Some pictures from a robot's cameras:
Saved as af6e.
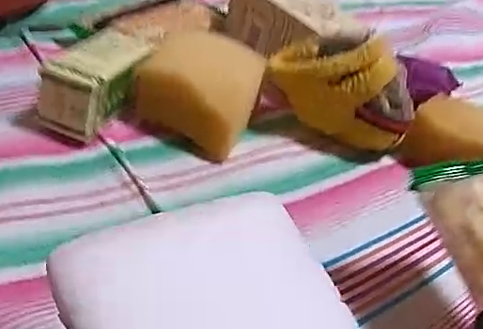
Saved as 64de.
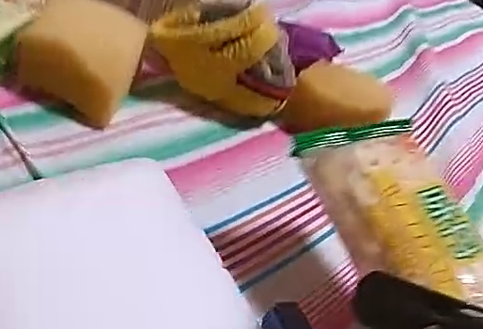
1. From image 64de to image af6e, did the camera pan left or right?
left
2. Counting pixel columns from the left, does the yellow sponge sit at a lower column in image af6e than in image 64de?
no
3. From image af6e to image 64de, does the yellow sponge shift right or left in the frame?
left
